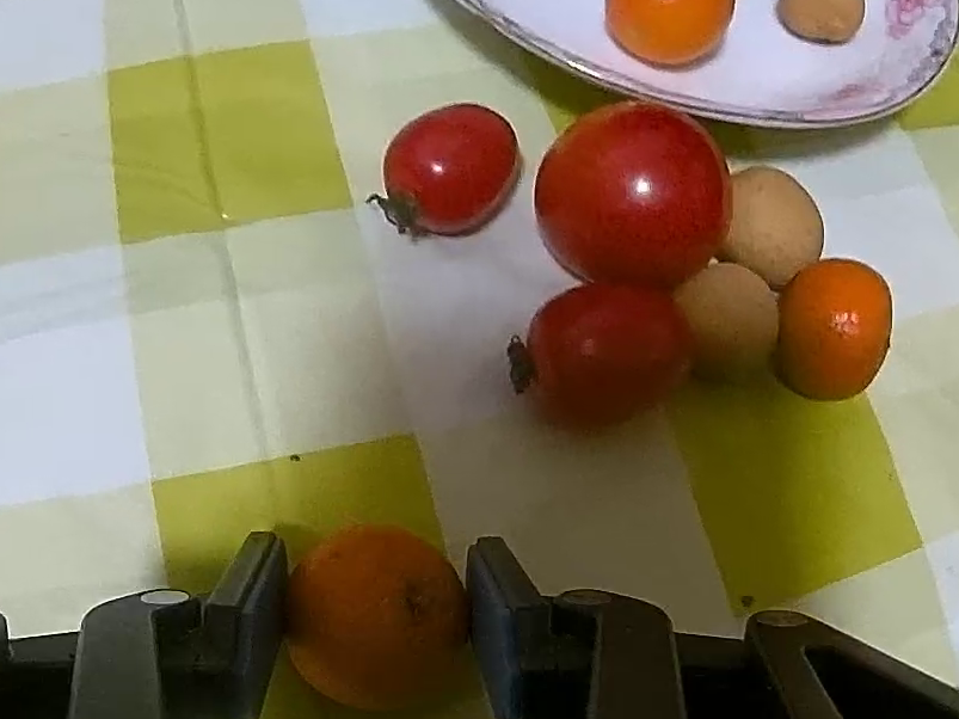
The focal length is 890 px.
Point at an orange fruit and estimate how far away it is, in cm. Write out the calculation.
Position in the image: (376, 618)
Edges: (376, 523), (376, 711)
Apparent span = 711 − 523 = 188 px
True span ≈ 3.0 cm
Distance from the camera = focal length × true span / apparent span = 890 × 3.0 / 188 = 14.2 cm
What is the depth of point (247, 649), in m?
0.108
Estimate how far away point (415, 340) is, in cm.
18.9
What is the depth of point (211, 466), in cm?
17.4
